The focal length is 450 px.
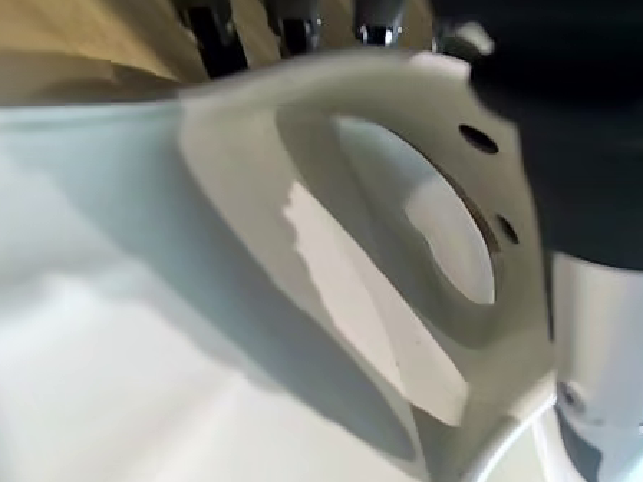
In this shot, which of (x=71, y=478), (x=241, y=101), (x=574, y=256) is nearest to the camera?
(x=574, y=256)

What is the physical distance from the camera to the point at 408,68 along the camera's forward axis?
0.407 feet

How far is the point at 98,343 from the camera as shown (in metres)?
0.144

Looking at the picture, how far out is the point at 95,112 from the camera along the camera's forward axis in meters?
0.173

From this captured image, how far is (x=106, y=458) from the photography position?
130mm

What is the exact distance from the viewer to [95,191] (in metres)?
0.164

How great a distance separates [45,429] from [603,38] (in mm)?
155

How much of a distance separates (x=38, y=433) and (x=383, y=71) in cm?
14.0

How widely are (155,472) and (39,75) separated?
0.151 m

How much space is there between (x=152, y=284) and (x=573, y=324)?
132 millimetres

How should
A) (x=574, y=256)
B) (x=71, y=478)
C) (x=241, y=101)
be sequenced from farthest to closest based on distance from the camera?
(x=241, y=101) → (x=71, y=478) → (x=574, y=256)

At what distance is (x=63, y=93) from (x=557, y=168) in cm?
17.6

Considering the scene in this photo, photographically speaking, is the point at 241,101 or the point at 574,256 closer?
the point at 574,256

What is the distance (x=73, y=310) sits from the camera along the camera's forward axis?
14.5 centimetres

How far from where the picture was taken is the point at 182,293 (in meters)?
0.162

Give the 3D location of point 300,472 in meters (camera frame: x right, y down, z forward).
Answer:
(-0.008, 0.082, 0.150)

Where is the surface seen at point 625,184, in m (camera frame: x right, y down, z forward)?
(0.041, -0.008, 0.060)

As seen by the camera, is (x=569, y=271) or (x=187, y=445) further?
(x=187, y=445)

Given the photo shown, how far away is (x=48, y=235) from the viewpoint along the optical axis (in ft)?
0.498

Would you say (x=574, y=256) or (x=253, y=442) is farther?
(x=253, y=442)

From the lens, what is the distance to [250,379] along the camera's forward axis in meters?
0.158

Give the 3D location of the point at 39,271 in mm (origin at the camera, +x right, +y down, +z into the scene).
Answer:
(-88, 10, 146)

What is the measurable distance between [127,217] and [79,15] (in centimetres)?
10.2
